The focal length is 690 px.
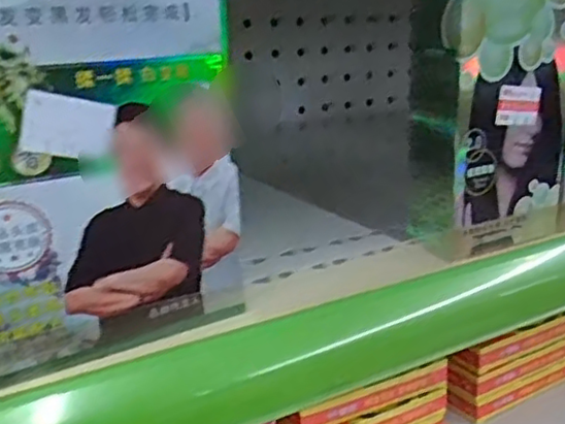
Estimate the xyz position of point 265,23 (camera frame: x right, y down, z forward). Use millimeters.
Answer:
(-13, -158, 600)

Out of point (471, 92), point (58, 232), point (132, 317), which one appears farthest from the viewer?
point (471, 92)

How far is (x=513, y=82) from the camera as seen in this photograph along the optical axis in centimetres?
26.7

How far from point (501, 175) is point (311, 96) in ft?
1.236

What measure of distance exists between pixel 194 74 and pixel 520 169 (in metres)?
0.145

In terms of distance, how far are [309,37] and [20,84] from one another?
1.511 ft

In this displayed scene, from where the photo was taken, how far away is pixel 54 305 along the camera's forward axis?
0.204m

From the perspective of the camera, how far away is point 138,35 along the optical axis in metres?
0.198

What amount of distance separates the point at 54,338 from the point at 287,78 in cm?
44.8

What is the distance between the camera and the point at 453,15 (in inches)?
9.87

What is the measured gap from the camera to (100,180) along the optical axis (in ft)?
0.666

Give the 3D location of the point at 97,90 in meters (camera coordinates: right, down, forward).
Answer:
(-0.049, -0.032, 0.195)

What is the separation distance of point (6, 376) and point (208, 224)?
7.2cm

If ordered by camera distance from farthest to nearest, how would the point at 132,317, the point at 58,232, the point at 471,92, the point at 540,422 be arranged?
1. the point at 540,422
2. the point at 471,92
3. the point at 132,317
4. the point at 58,232

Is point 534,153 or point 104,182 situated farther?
point 534,153

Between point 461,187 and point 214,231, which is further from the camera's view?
point 461,187

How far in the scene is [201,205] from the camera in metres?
0.222

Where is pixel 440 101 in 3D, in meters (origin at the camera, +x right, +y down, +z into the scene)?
(0.061, -0.042, 0.263)

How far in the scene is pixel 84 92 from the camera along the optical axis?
19.4 cm

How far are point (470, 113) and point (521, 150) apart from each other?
3.5 cm

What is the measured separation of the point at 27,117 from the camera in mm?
188

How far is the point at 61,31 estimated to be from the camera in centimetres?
18.7

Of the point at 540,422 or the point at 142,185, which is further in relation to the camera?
the point at 540,422
